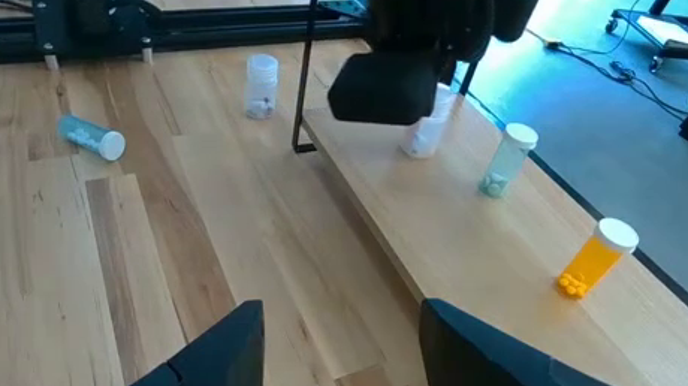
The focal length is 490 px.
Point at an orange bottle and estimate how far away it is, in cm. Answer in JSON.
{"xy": [615, 240], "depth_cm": 31.2}
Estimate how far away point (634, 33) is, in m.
3.435
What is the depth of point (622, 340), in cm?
33.9
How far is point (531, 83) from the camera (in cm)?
270.2
